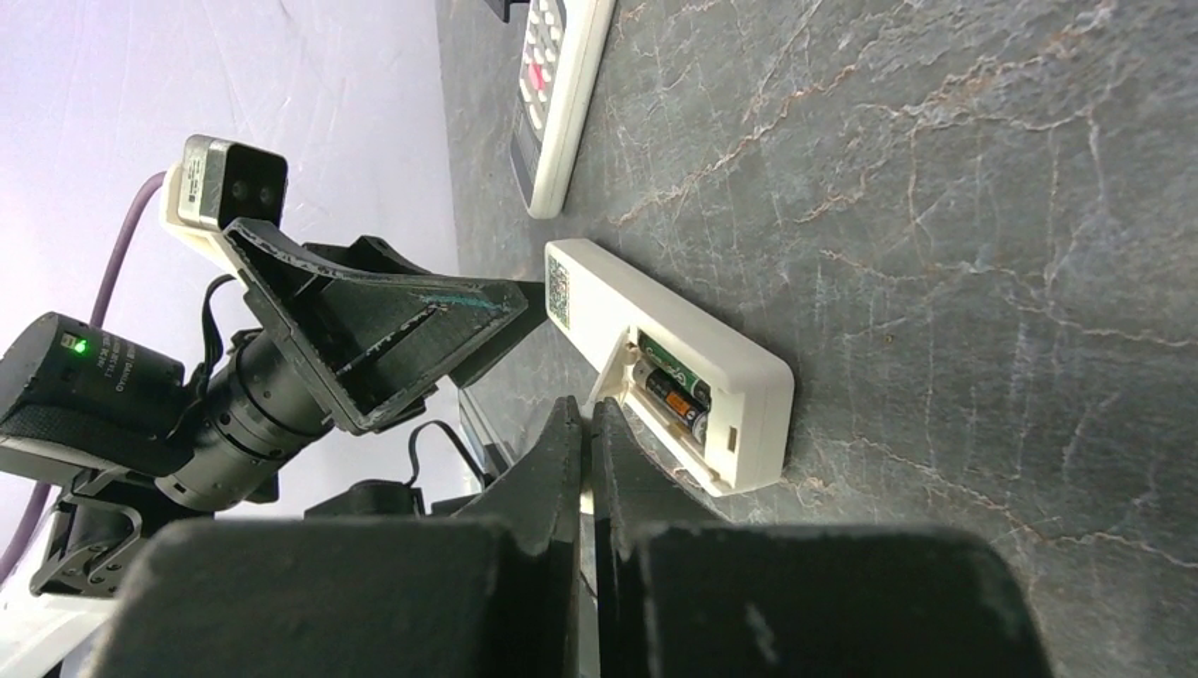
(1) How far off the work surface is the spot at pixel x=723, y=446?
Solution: about 0.02 meters
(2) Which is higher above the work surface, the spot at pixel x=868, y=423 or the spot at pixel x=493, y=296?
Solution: the spot at pixel x=493, y=296
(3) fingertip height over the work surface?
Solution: about 0.05 meters
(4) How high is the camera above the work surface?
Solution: about 0.10 meters
